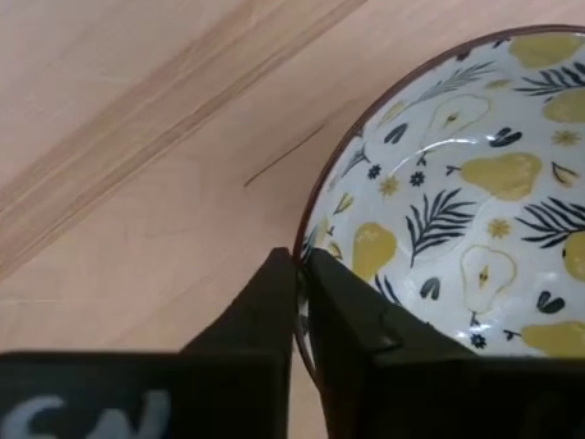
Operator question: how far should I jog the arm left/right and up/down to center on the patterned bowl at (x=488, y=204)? 0.070 metres to the right, 0.007 metres up
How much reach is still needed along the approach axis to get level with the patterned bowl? Around 0.040 metres
